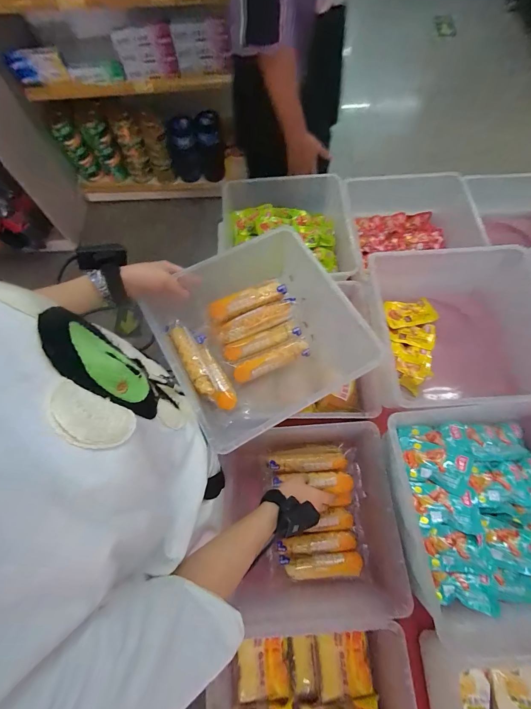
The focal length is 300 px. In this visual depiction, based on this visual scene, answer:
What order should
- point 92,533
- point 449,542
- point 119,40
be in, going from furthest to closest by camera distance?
point 119,40, point 449,542, point 92,533

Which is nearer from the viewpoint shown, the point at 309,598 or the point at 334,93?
the point at 309,598

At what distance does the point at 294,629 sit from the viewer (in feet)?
1.461

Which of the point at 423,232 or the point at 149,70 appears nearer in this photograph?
the point at 423,232

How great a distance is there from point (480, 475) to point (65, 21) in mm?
1956

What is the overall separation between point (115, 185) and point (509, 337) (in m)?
2.004

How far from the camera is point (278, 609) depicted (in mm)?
479

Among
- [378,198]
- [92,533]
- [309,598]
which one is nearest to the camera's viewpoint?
[92,533]

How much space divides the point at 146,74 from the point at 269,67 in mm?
984

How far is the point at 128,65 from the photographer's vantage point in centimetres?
126.8

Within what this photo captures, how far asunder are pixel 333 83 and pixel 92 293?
861mm

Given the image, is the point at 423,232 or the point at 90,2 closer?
the point at 423,232

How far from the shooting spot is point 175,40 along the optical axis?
3.981 ft

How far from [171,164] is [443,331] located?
1.596 m

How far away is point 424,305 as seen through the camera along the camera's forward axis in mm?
680

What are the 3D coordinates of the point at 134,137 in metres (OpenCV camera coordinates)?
(-0.648, -1.057, 1.517)

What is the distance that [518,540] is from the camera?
0.448m

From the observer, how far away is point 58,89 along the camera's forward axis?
1.343 meters

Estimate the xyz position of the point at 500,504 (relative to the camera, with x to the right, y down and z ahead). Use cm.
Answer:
(36.7, 23.8, 47.8)

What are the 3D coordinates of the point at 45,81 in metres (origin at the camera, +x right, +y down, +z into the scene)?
(-0.949, -1.165, 1.328)

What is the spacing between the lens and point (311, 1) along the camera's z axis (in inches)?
27.60

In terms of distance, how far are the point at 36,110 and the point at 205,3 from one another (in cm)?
90.2

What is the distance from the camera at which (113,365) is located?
283mm
